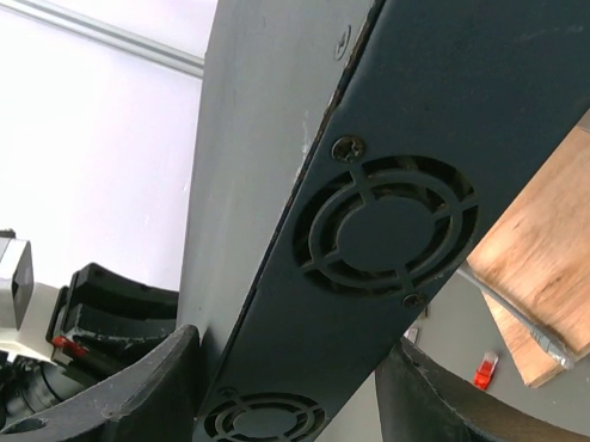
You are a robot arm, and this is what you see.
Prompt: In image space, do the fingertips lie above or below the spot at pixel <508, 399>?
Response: above

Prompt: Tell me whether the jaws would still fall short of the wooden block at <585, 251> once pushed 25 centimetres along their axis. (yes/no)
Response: no

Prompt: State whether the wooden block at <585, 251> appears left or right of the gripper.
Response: right

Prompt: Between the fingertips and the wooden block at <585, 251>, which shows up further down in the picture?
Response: the fingertips

